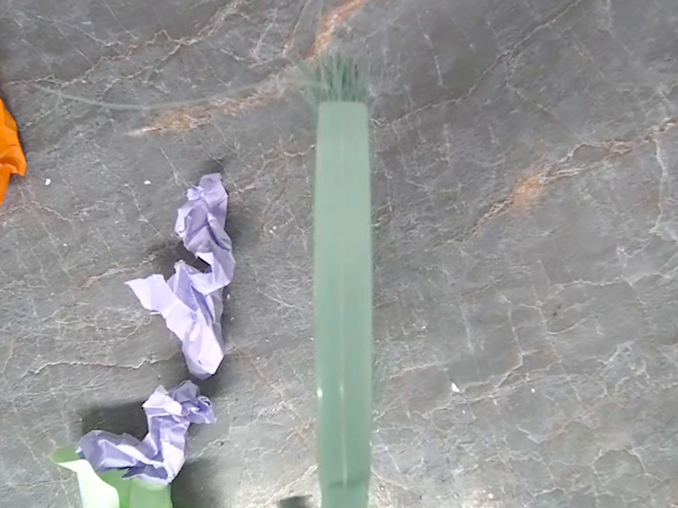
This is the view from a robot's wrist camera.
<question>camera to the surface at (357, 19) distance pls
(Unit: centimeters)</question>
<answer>24.2 centimeters, roughly.</answer>
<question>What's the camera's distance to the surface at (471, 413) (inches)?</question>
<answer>About 9.6 inches from the camera.</answer>
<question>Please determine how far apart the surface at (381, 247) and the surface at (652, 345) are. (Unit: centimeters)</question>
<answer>It comes to 13.6 centimeters.</answer>
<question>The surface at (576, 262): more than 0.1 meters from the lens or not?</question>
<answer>yes</answer>
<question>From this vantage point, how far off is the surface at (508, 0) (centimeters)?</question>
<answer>24.0 centimeters from the camera.</answer>
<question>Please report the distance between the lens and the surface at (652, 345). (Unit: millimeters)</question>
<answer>Maybe 241 millimeters.</answer>
